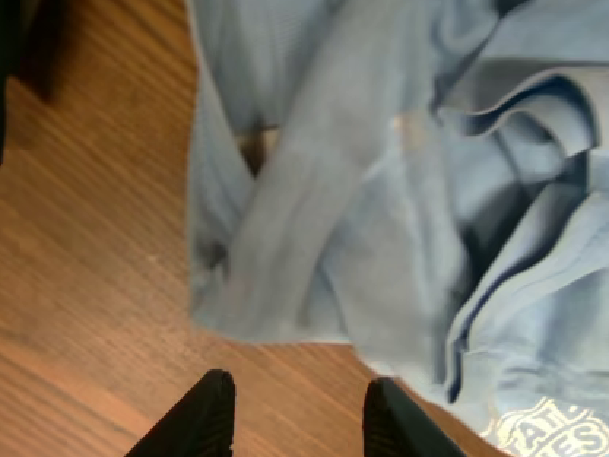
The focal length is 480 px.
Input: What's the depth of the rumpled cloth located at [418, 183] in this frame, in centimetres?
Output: 16.9 centimetres
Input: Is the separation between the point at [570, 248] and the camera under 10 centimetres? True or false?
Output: false
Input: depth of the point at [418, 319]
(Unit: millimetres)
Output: 178 millimetres
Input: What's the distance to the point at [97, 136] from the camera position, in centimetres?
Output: 18.3 centimetres
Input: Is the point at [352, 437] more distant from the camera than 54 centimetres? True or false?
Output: false
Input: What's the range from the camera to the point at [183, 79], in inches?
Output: 6.9 inches
